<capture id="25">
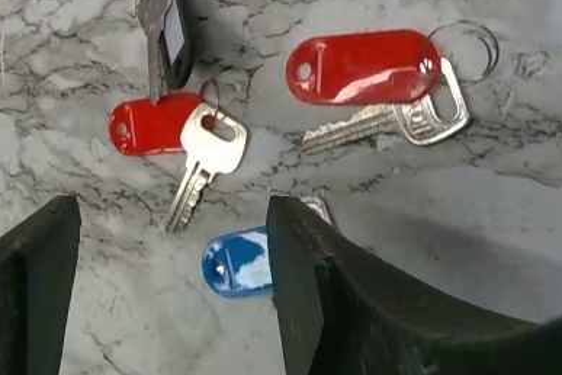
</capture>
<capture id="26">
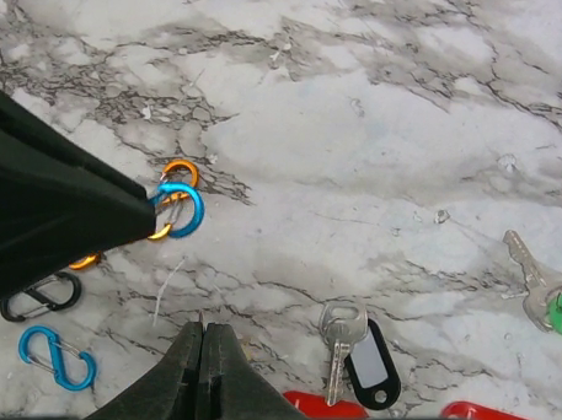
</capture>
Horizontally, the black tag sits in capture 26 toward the right.
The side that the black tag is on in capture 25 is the left.
